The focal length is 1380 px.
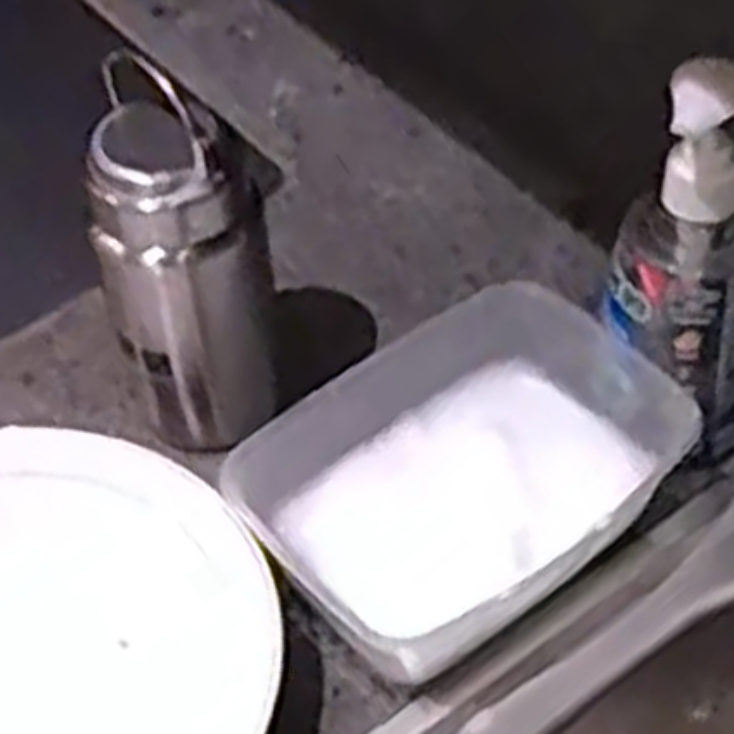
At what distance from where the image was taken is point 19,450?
594 millimetres

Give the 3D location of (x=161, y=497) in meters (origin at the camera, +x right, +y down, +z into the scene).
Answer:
(-0.087, 0.056, 0.595)

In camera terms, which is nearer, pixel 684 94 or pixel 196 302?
pixel 684 94

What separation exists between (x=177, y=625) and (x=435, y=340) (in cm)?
16.0

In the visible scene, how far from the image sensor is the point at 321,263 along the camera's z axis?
0.71m

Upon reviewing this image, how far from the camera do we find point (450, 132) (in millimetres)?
787

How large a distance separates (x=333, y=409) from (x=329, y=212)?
0.624 feet

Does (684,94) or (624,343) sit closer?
(684,94)

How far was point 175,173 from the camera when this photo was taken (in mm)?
537

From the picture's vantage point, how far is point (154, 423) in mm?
645

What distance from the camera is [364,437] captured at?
1.932 ft

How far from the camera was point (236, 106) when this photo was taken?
2.575 ft

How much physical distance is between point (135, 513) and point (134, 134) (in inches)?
6.14

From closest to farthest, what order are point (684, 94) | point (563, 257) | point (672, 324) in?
point (684, 94) < point (672, 324) < point (563, 257)

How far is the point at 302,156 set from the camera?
2.531 feet

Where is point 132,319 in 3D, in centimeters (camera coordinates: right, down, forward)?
(-9.7, -1.9, 58.4)

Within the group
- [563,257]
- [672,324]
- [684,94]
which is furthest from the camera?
[563,257]

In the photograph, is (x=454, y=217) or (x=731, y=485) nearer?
(x=731, y=485)

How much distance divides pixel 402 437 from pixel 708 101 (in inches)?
7.38

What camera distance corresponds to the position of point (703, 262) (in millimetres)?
556

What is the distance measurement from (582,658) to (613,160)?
29.2cm

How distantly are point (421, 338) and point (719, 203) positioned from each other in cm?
13.6

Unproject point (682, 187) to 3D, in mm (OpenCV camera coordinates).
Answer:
(122, -69, 535)
